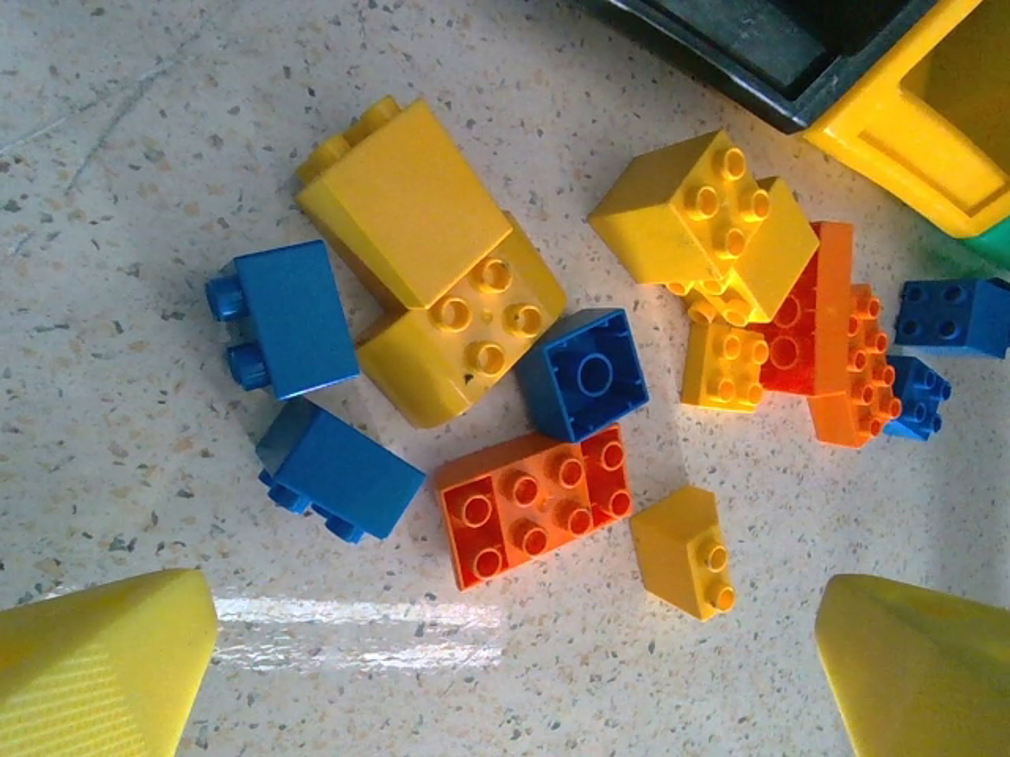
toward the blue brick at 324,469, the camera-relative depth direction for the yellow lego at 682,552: closer
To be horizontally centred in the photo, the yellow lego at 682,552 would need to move left.
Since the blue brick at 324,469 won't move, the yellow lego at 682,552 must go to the left in the image to meet it.
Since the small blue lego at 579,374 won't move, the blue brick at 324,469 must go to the right in the image to meet it.
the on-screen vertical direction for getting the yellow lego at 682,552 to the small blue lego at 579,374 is up
